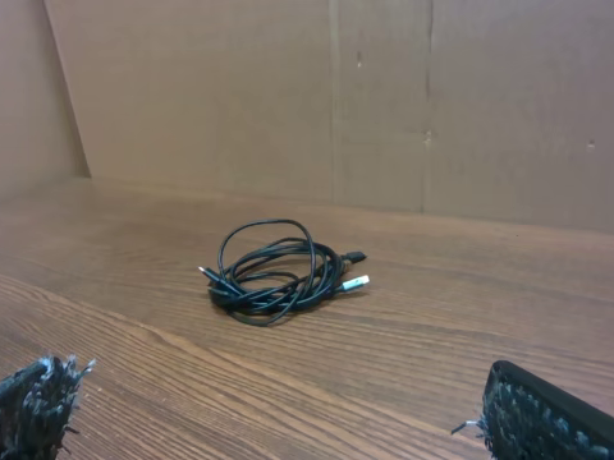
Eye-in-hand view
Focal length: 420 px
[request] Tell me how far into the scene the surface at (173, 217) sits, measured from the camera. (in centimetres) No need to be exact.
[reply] Around 72 centimetres.
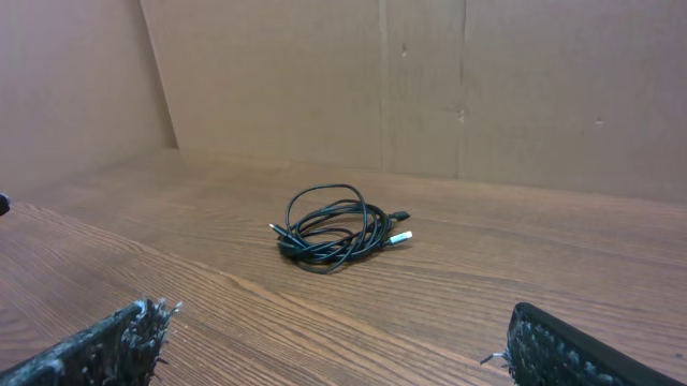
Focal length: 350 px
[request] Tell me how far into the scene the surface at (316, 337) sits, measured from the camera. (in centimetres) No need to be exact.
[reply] Around 33 centimetres.
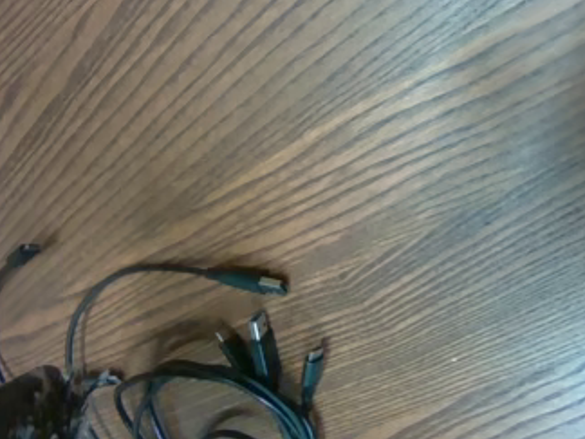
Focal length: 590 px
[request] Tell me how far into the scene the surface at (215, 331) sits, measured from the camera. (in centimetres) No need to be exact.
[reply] Around 37 centimetres.
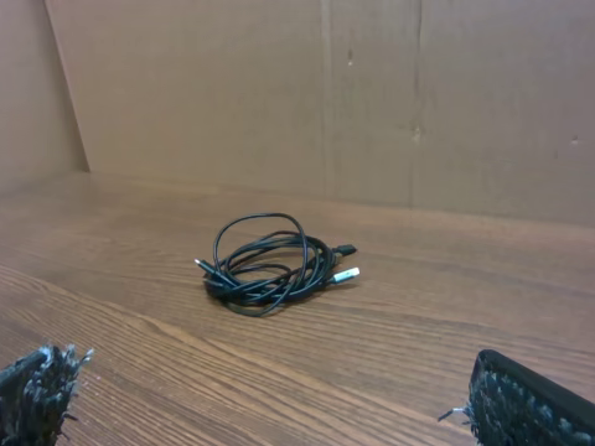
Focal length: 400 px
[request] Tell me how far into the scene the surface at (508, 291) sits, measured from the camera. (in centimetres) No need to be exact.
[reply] Around 43 centimetres.
